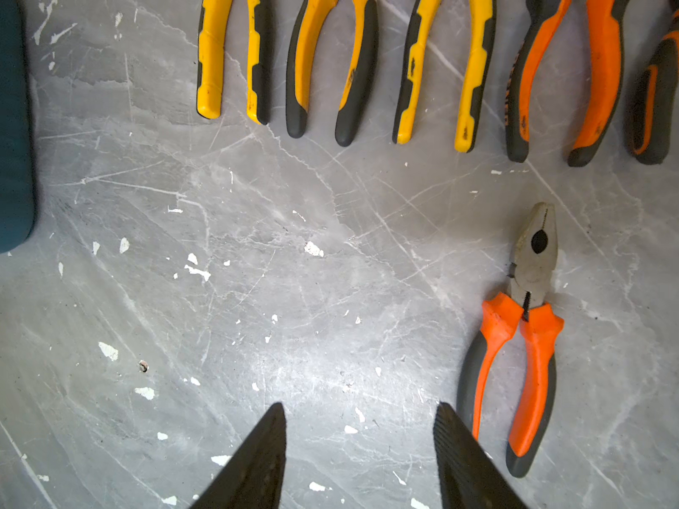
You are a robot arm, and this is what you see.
Less than 10 cm between the lens and point (x=444, y=338)?
nope
How far from the camera would you say point (x=373, y=211) is?
about 20.0 cm
How far away from the viewer does point (x=485, y=85) sit?
about 17.8 cm
